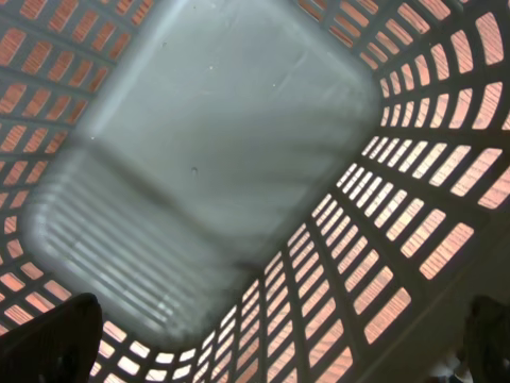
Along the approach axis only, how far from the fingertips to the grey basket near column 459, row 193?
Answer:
That'd be 7.0 cm.
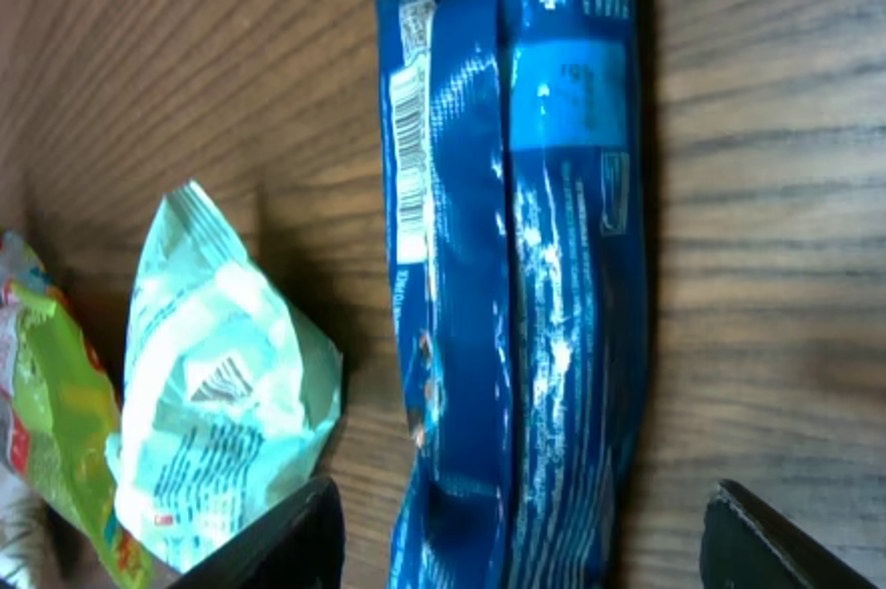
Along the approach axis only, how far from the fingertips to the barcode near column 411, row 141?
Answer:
That'd be 4.5 cm.
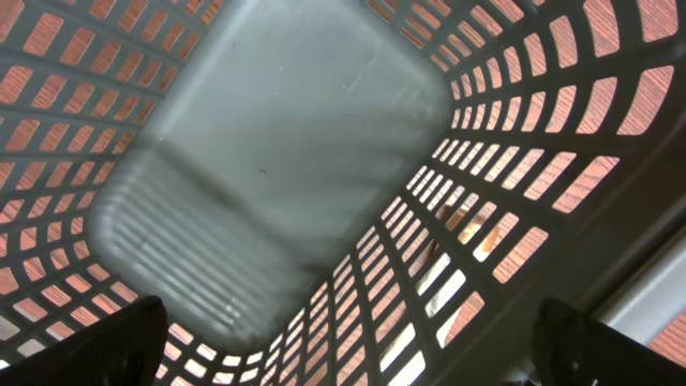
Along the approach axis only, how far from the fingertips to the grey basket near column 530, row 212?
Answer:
That'd be 6.4 cm.
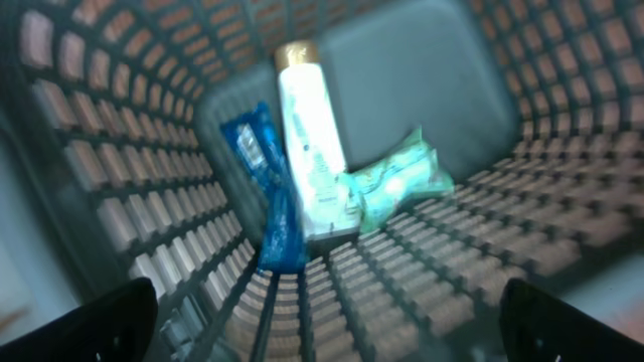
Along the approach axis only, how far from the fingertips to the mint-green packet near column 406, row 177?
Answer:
That'd be 24.2 cm.
